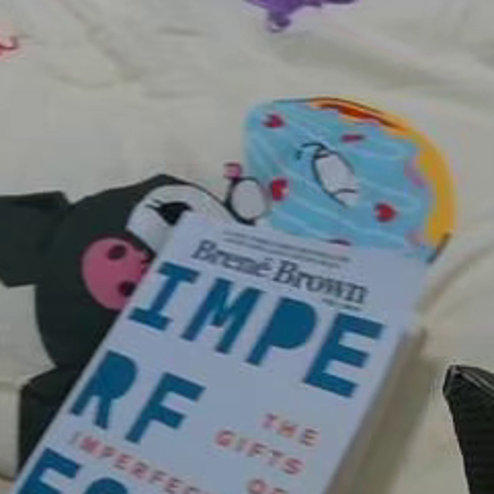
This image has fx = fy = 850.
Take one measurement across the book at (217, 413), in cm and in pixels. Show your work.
Real size ≈ 13.9 cm
Endpoints: (96, 356), (350, 475)
Size in pixels = sqrt((350 - 96)^2 + (475 - 356)^2) = 280 px
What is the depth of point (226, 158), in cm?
49.3
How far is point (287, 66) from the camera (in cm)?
53.8
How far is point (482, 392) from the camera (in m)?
0.105
